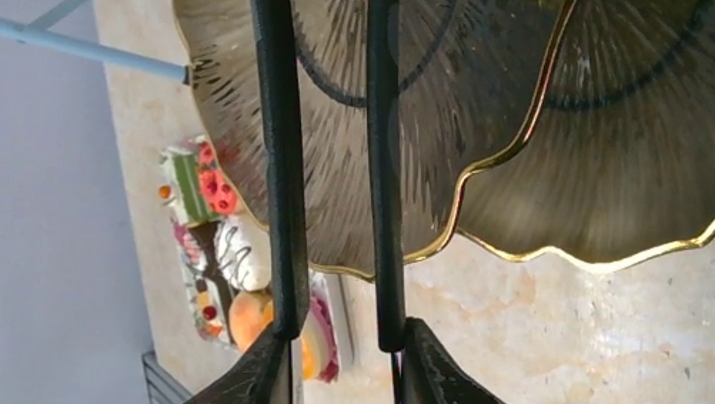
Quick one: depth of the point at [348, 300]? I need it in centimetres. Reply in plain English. About 46.3 centimeters.
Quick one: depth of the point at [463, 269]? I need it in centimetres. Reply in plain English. About 35.9 centimeters.
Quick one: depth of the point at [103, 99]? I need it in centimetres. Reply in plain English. About 88.4 centimeters.
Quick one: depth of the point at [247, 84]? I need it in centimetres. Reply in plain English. About 22.4 centimeters.
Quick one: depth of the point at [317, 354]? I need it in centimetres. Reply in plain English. About 46.4 centimeters.
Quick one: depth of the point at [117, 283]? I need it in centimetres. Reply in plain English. About 92.1 centimeters.
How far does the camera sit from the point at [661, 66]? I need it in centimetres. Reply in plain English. Somewhere near 24.0 centimeters.
